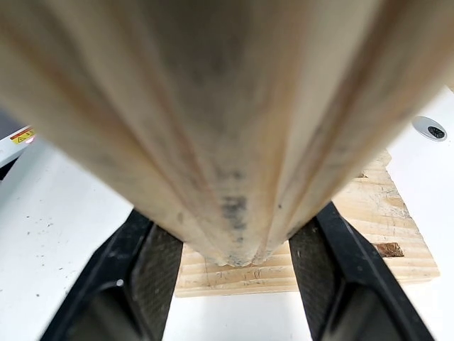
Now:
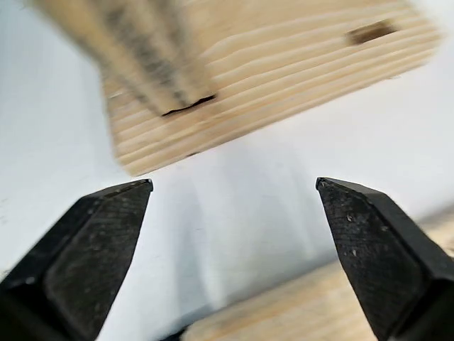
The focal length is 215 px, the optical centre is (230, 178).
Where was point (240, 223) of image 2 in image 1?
out of view
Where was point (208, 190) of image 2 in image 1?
[234, 315]
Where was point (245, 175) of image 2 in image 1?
[269, 313]
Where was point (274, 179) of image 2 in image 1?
[293, 327]
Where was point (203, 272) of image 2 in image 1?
out of view
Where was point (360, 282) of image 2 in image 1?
on the gripper
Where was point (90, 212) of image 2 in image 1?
on the gripper
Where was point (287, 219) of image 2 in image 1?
out of view
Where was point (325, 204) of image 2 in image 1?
on the gripper
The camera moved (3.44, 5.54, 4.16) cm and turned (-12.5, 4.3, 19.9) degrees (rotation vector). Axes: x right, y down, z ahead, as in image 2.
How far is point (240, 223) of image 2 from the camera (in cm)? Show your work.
Same point in image 1: out of view, so can't triangulate
Estimated depth ≈ 13.8 cm
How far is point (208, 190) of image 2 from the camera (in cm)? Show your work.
Same point in image 1: (234, 315)
Lens distortion: small
With the camera's turn undone = (234, 315) rotated by (12.5, -4.3, -19.9) degrees = (253, 251)
Shift in y = 251 − 190 = 61 px
Pixels from centre = 251 − 178 = 73 px
Depth = (focal length × move down − pixels from centre × move ahead) / shift = (215 × 5.54 − 73 × 4.16) / 61 = (1191.1 − 303.68) / 61 = 887.42 / 61 = 14.5 cm
